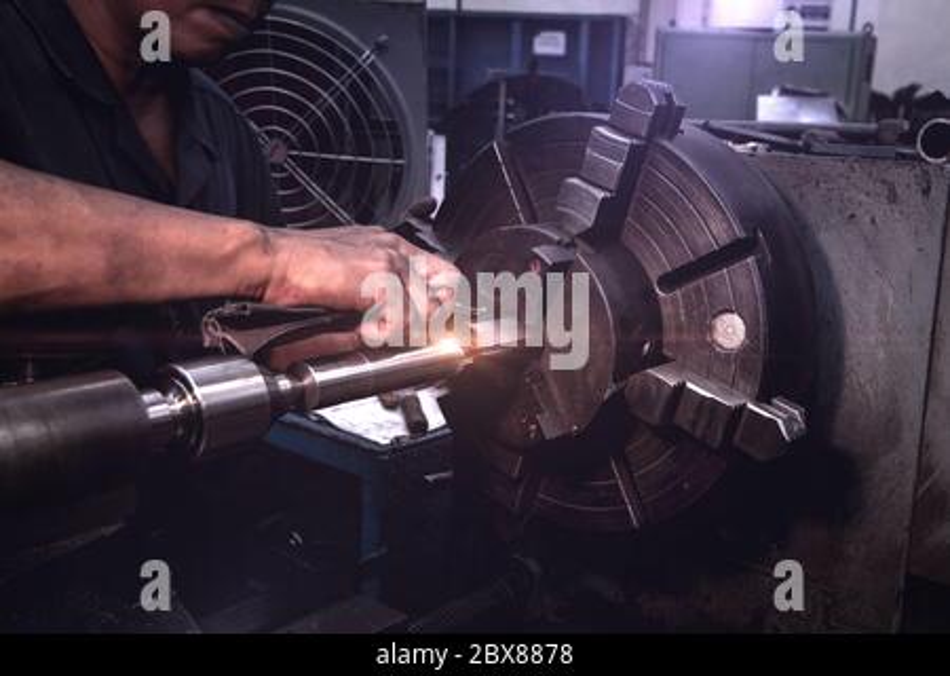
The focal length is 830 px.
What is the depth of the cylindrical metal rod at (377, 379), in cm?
65.1
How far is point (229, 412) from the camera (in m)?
0.571
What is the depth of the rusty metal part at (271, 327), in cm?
66.5
